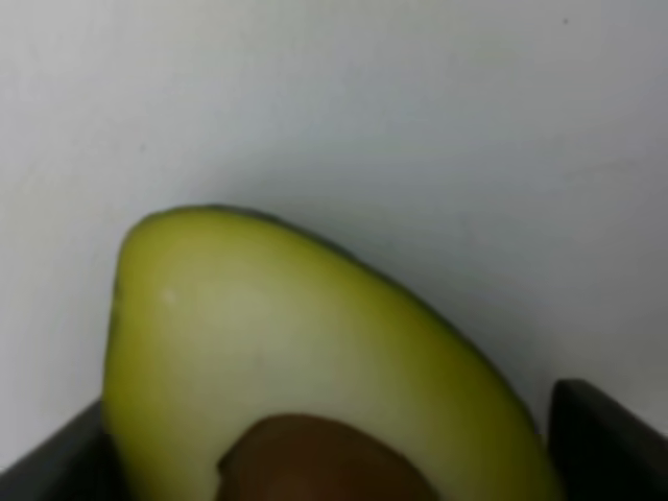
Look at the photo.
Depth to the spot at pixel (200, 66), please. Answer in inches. Approx. 4.1 inches
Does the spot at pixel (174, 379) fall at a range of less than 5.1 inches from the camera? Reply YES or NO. YES
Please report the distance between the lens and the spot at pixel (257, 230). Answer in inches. Approx. 3.5 inches
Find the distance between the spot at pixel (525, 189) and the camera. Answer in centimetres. Approx. 11.6 centimetres
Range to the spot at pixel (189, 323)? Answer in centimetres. Approx. 8.9 centimetres
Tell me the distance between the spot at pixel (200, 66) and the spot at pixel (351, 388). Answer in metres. Approx. 0.057 metres
